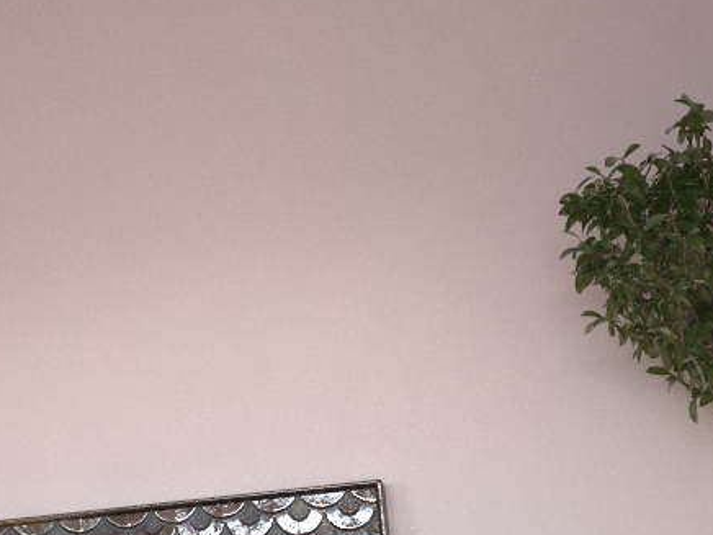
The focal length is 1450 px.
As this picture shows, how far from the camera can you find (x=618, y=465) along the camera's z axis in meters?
3.75

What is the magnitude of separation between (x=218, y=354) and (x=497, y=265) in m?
0.78

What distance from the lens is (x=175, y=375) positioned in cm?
392

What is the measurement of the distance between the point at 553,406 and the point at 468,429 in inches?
8.8

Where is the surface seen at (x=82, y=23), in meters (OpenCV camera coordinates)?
(-0.78, -0.69, 4.15)

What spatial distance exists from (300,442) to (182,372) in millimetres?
378

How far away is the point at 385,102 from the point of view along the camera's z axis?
401 cm

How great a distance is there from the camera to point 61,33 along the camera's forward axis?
415 centimetres

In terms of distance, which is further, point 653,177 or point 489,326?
point 489,326

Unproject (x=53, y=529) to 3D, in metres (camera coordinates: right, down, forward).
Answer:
(-0.81, 0.70, 3.78)

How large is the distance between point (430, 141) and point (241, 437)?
94cm

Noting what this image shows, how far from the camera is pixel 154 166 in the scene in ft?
13.3

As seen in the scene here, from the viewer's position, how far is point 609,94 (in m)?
3.95

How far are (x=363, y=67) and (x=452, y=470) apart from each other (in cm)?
111

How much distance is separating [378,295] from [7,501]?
1164mm

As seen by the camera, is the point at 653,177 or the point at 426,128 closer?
the point at 653,177

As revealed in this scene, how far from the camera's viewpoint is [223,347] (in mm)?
3919

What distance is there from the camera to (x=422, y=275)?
3.90 meters

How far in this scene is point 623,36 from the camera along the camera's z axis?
3.98m

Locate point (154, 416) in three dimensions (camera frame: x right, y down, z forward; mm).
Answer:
(-547, 401, 3898)
